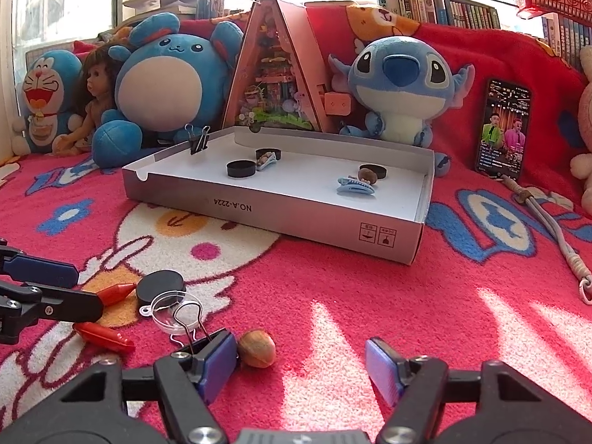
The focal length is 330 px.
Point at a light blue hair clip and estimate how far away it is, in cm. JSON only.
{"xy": [348, 184], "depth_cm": 33.4}
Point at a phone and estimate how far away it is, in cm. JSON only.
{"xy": [507, 112], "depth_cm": 40.9}
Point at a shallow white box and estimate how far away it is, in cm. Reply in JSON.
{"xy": [293, 198], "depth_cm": 24.5}
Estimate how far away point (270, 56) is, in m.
0.43
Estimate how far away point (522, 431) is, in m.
0.05
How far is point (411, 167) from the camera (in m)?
0.41
